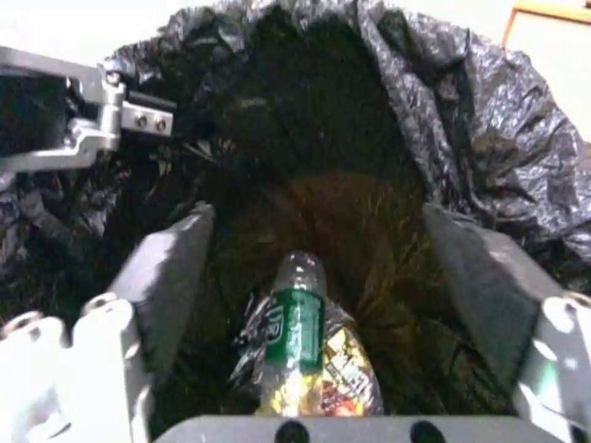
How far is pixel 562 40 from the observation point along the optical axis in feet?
2.00

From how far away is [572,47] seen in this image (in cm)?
59.6

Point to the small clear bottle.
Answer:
[297, 314]

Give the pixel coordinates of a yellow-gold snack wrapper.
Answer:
(335,376)
